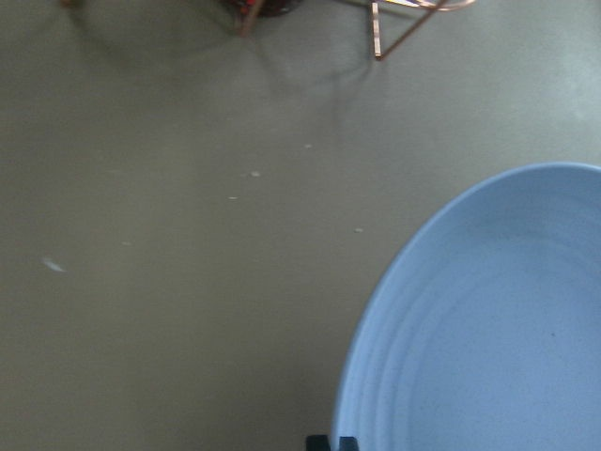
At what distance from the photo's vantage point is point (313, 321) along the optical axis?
0.802 feet

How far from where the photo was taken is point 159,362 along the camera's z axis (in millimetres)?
212

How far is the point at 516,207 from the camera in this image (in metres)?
0.185

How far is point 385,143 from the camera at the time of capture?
279 millimetres

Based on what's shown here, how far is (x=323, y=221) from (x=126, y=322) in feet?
0.387

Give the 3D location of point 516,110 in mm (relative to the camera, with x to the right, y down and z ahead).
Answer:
(162, -89, 329)

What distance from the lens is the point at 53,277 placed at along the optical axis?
19.9 centimetres

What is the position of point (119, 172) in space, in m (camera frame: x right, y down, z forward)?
(-0.090, -0.028, 0.216)

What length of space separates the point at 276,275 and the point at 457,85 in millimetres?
192

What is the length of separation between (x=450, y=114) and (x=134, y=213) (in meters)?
0.218

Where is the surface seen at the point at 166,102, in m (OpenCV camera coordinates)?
(-0.071, -0.066, 0.230)

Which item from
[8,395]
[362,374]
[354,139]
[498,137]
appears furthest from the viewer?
[498,137]

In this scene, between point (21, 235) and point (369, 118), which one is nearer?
point (21, 235)

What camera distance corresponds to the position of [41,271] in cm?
19.8

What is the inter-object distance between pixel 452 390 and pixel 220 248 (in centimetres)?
12.9

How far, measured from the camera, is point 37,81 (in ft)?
0.682

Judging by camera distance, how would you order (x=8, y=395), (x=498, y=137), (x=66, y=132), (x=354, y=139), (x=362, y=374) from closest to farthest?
(x=362, y=374) < (x=8, y=395) < (x=66, y=132) < (x=354, y=139) < (x=498, y=137)

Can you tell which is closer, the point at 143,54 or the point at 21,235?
the point at 21,235

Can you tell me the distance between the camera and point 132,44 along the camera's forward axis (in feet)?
0.746

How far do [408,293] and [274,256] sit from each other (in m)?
0.091

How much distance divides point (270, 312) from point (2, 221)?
0.438 feet

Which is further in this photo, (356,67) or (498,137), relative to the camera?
(498,137)

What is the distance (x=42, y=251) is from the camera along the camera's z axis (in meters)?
0.199
